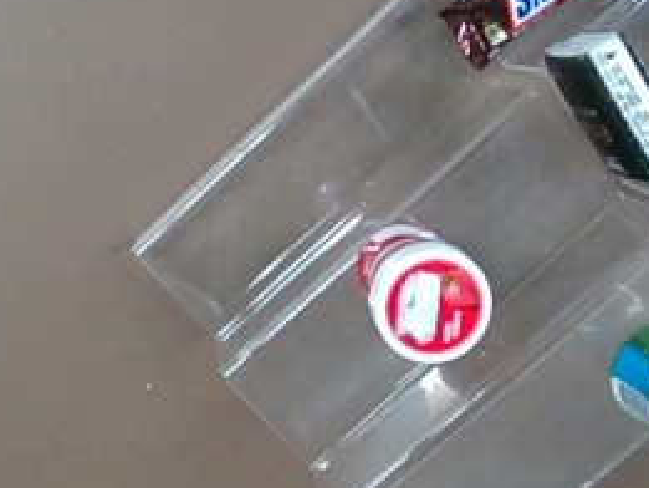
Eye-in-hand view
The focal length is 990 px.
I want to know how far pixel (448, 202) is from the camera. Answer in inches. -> 24 in
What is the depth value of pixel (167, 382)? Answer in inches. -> 24 in
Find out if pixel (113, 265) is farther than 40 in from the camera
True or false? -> false
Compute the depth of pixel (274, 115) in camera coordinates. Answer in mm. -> 585 mm
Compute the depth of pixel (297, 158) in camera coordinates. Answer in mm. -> 591 mm
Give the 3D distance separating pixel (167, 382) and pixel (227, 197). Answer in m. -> 0.12 m
